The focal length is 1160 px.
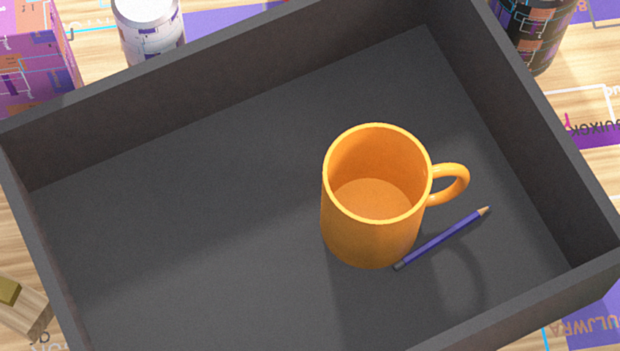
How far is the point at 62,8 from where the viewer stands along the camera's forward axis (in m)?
1.051

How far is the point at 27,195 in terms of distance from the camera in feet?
3.095

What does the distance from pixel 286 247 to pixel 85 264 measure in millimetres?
166

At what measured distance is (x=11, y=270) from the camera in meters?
0.956

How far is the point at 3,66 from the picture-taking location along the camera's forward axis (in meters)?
0.881

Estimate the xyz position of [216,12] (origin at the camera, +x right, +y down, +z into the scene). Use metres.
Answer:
(-0.085, -0.148, 1.051)

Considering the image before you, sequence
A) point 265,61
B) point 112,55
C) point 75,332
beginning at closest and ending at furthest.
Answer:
point 75,332
point 265,61
point 112,55

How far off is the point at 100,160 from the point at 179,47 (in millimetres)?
144

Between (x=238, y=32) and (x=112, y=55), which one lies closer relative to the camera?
(x=238, y=32)

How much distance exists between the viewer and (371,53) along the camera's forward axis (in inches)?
40.70

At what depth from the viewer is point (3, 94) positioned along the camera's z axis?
0.921 m

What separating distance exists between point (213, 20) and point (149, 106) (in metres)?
0.142

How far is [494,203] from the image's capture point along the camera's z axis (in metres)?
0.980

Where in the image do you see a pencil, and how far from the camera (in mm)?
[439,239], 960 mm

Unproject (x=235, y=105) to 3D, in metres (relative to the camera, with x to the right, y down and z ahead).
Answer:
(-0.065, -0.061, 1.012)

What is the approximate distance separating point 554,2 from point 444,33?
5.02 inches

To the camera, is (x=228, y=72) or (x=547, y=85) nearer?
(x=228, y=72)

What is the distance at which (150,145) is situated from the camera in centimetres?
99.7
